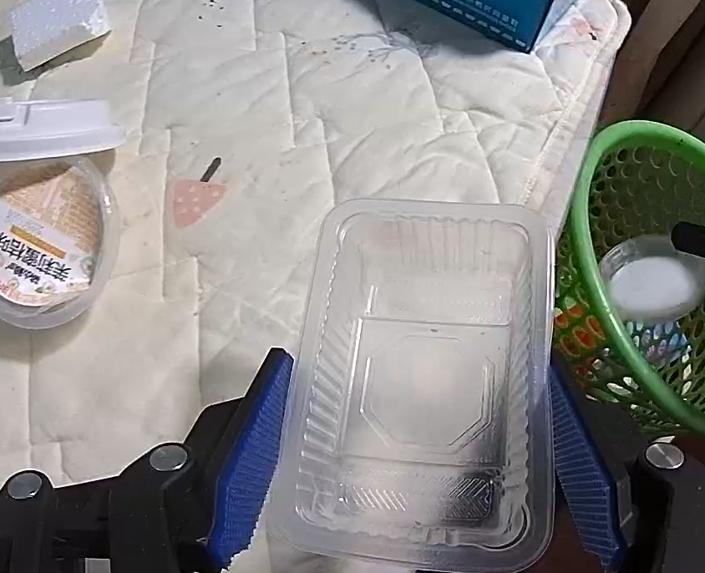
Input: The white foam block @ <60, 20> further away than the orange printed label @ <33, 241>?
Output: Yes
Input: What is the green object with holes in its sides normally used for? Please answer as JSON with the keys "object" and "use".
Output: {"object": "green mesh basket", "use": "holding trash or other items"}
Input: How far does the point at <161, 423> lie from the point of view of this shot? I need it in mm. A rough figure will do.
Output: 179 mm
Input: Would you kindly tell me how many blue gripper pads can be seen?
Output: Two
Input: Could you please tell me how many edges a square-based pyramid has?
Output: Eight edges
Input: Pick the nearer of the cream quilted mat @ <213, 78> and the white cup lid @ <29, 131>.
Output: The white cup lid
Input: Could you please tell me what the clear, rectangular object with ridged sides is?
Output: A clear plastic tray
Input: Find the real distance, not the image one, between the cream quilted mat @ <213, 78> and the orange printed label @ <33, 241>. I need it in mm. A rough figure will do.
Output: 137 mm
